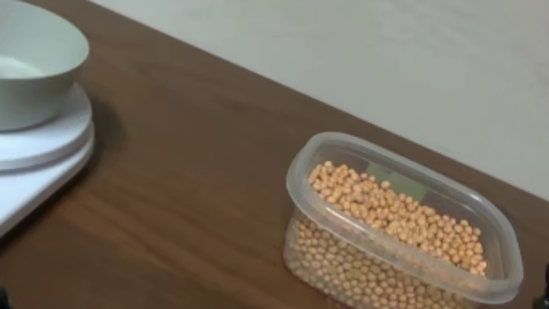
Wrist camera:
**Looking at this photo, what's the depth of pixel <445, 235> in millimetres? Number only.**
375

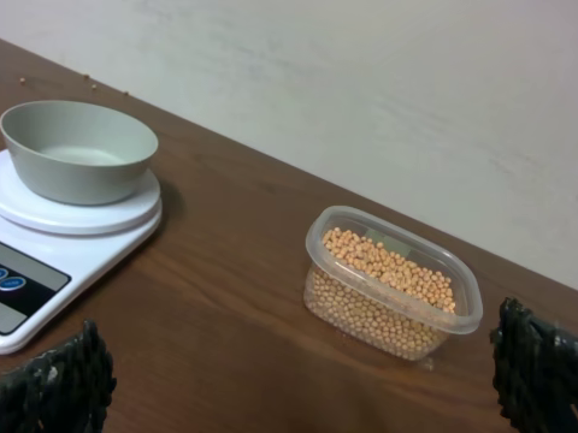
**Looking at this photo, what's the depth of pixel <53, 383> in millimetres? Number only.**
78

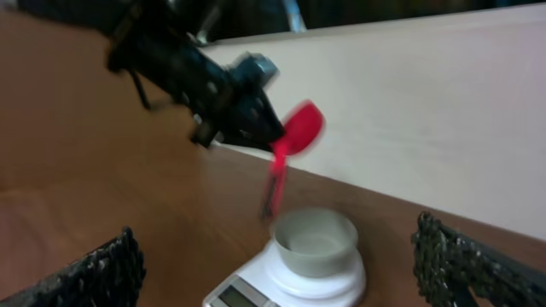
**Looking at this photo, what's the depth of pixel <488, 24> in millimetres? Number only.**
441

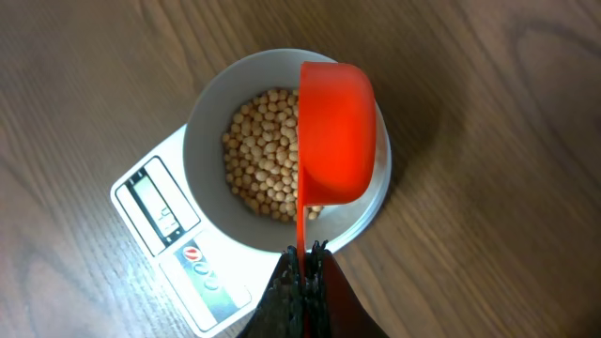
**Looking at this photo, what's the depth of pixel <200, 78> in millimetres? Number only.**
274

